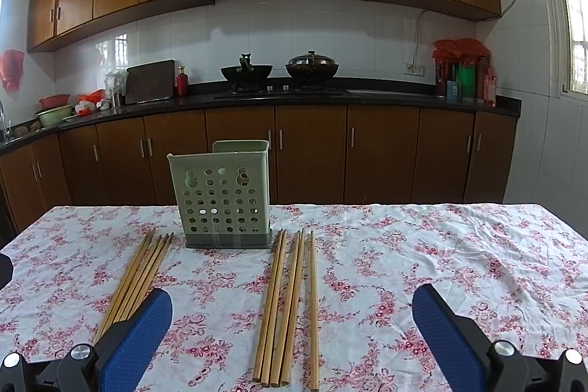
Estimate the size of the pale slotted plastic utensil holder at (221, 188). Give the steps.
Real size ≈ 15.3 cm
Edges: (218, 141), (220, 247)
Size in the image = √((220 - 218)² + (247 - 141)²) = 106 px
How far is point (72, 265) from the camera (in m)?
0.348
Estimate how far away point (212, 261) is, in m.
0.377
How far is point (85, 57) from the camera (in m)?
1.740
